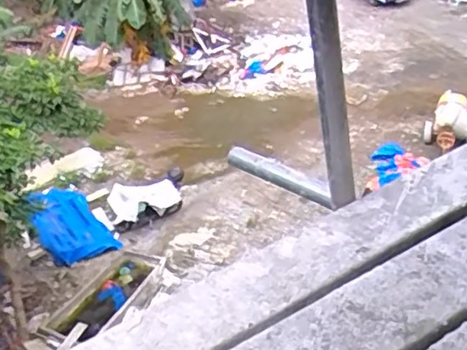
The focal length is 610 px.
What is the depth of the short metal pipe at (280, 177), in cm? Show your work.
Endpoints: (228, 152), (331, 199)
Actual size ≈ 25.4 cm
Size in the image = √((331 - 228)² + (199 - 152)²) = 113 px
Distance from the camera = focal length · actual size / size in the image = 610 · 25.4 / 113 = 137.1 cm
